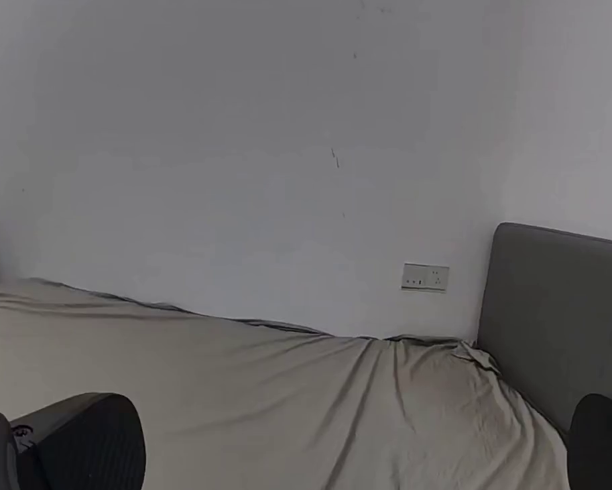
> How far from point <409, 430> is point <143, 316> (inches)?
39.5 inches.
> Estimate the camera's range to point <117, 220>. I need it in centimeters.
143.0 centimeters.
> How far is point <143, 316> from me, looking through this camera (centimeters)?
133.4 centimeters.
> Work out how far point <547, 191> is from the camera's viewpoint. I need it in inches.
41.5 inches.
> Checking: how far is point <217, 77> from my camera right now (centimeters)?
132.8 centimeters.
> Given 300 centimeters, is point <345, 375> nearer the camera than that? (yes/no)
Yes.
